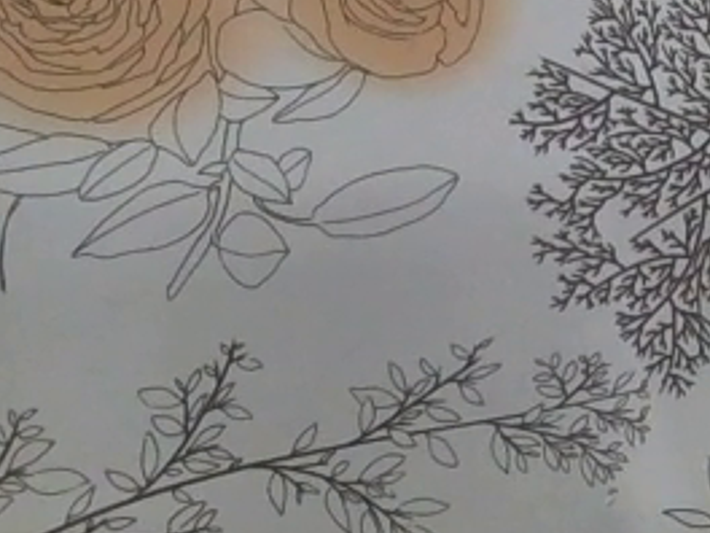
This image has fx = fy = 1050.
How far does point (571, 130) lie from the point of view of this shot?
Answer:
~14.7 cm
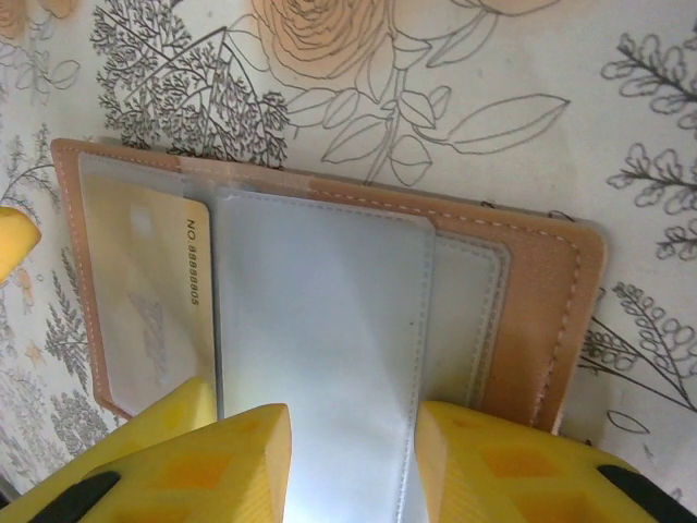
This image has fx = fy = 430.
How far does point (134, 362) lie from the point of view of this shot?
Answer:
~15.1 cm
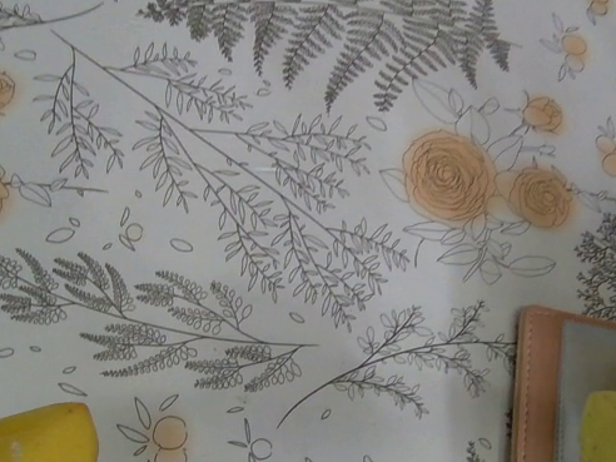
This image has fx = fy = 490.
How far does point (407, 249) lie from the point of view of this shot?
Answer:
~18.4 cm
